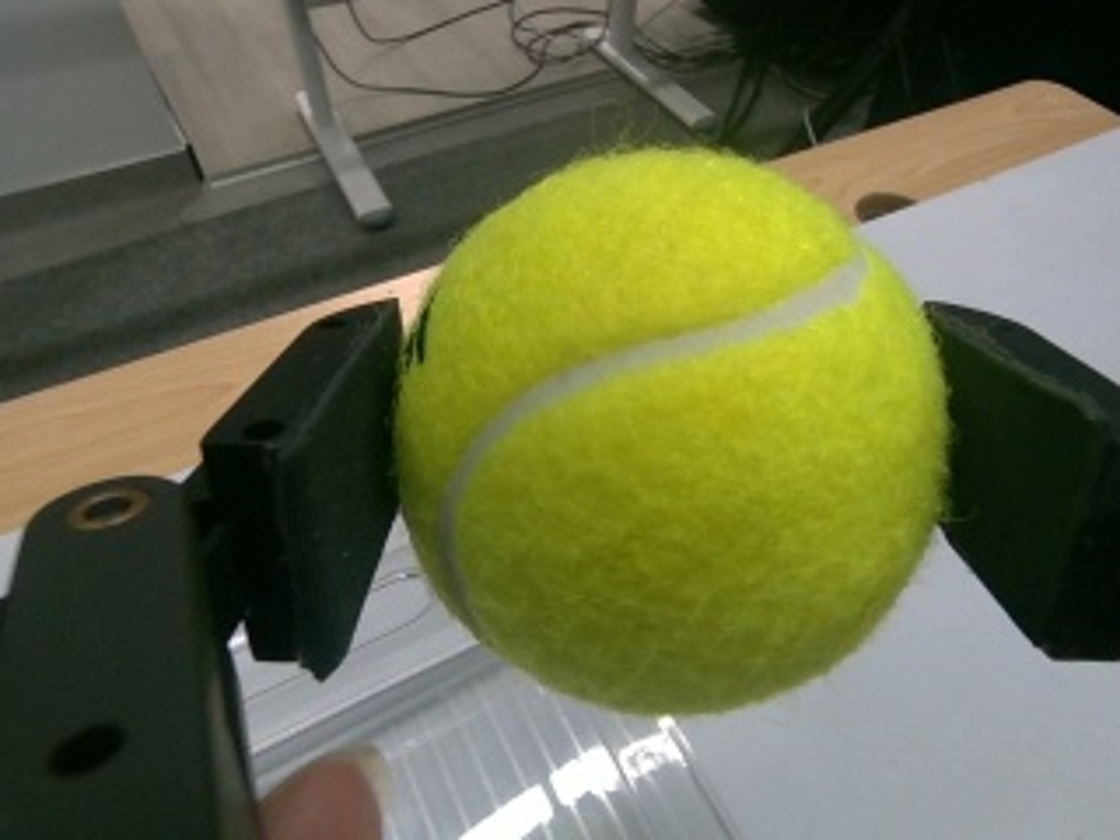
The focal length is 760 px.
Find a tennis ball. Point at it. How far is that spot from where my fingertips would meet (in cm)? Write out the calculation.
Where the fingertips would meet: at (642, 387), depth ≈ 10.8 cm
Tennis ball: at (673, 428), depth ≈ 7.6 cm
Forward = object depth - fingertip depth = 7.6 - 10.8 = -3.2 cm
Right of the fingertips ≈ 0.2 cm
Down from the fingertips ≈ 0.5 cm
Distance = √(forward² + right² + down²) = √((-3.2)² + 0.2² + 0.5²) = 3.2 cm
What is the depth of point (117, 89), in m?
1.506
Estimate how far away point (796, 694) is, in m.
0.260
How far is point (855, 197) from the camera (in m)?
0.508
